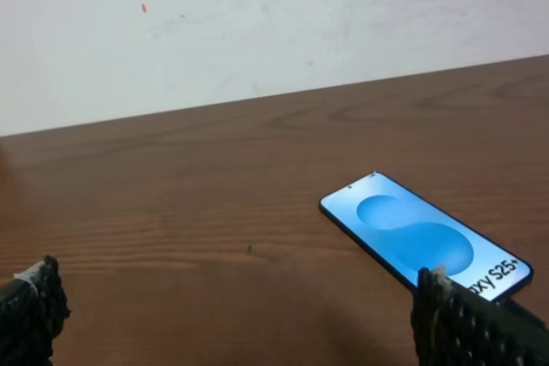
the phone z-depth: 29.6 centimetres.
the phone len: 15.5 centimetres.
